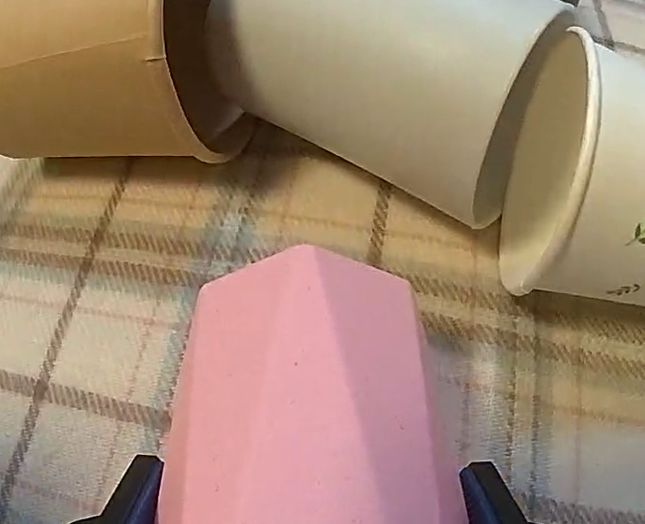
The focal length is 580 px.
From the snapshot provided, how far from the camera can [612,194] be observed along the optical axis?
0.11 m

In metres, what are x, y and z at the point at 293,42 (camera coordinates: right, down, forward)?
(-0.008, -0.060, 0.149)

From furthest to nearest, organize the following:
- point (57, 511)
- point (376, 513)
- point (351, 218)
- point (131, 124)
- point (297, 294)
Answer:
point (351, 218)
point (131, 124)
point (57, 511)
point (297, 294)
point (376, 513)

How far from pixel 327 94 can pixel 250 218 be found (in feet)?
0.17

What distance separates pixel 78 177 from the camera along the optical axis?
202 millimetres

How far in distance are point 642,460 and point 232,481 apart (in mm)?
109

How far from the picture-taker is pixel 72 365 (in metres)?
0.16

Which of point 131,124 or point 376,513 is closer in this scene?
point 376,513

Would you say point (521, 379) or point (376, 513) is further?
point (521, 379)

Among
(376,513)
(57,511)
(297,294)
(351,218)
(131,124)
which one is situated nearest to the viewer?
(376,513)

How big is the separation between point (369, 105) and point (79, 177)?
0.12 m

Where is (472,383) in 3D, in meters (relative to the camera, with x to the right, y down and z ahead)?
(0.040, 0.031, 0.146)

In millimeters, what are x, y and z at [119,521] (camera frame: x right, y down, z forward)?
(-34, 42, 84)

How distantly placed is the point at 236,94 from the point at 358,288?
0.09 meters

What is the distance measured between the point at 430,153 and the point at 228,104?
0.298 ft

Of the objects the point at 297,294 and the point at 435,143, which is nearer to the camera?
the point at 297,294

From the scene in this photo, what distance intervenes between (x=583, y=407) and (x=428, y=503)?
74 millimetres

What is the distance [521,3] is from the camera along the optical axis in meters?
0.13

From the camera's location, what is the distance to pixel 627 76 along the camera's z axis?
11.2 cm

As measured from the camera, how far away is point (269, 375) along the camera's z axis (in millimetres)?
95

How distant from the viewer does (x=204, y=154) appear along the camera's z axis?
0.17 metres

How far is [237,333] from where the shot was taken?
10.5cm

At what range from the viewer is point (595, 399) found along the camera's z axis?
140mm
